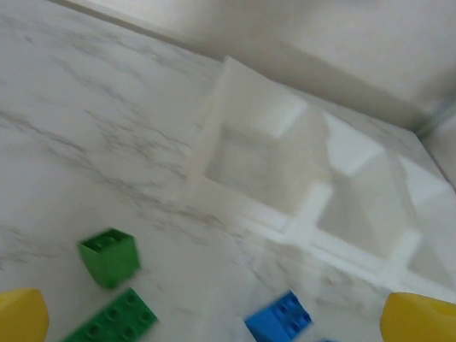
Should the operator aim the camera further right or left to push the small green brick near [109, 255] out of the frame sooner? right
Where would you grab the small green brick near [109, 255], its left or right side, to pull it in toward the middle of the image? right
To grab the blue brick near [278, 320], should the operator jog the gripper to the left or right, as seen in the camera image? right
